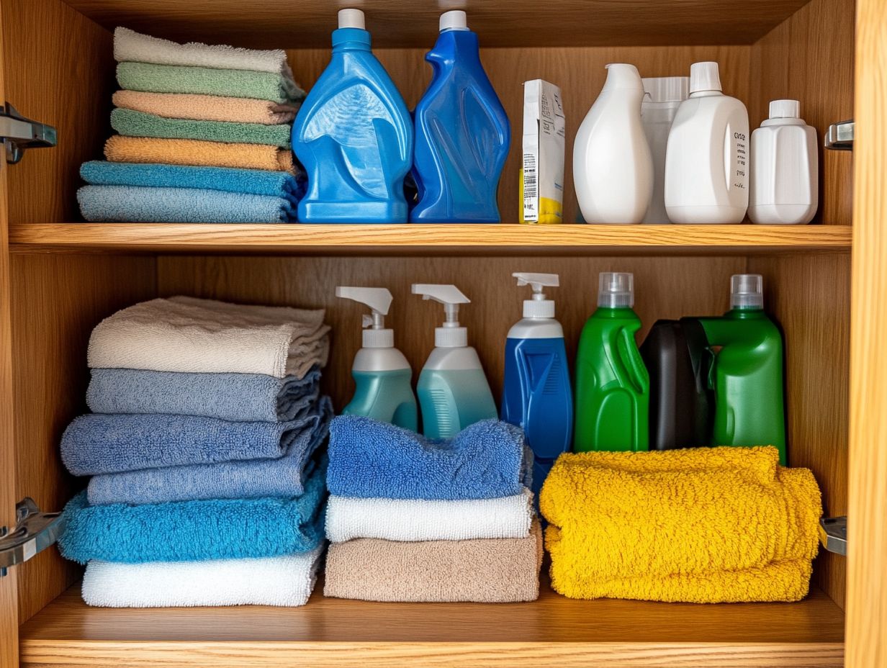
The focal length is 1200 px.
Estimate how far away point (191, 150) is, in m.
1.487
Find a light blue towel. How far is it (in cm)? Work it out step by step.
Pixel: (194, 527)
Endpoints: (58, 541), (322, 520)
Apparent size = √((322 − 58)² + (541 − 520)²) = 265 px
Physical size ≈ 32.2 cm
Depth = focal length × physical size ÷ apparent size = 1200 × 32.2 ÷ 265 = 145.8 cm
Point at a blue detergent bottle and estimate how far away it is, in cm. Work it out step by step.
Pixel: (538, 378)
Endpoints: (533, 274), (540, 489)
Apparent size = √((540 − 533)² + (489 − 274)²) = 215 px
Physical size ≈ 29.3 cm
Depth = focal length × physical size ÷ apparent size = 1200 × 29.3 ÷ 215 = 163.5 cm
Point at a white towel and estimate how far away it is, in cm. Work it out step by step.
Pixel: (211, 339)
Endpoints: (91, 337), (328, 340)
Apparent size = √((328 − 91)² + (340 − 337)²) = 237 px
Physical size ≈ 30.4 cm
Depth = focal length × physical size ÷ apparent size = 1200 × 30.4 ÷ 237 = 153.9 cm
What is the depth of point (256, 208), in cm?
146.2
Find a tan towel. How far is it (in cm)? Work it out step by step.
Pixel: (437, 571)
Endpoints: (327, 572), (540, 565)
Apparent size = √((540 − 327)² + (572 − 565)²) = 213 px
Physical size ≈ 26.0 cm
Depth = focal length × physical size ÷ apparent size = 1200 × 26.0 ÷ 213 = 146.5 cm
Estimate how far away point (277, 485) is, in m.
1.484
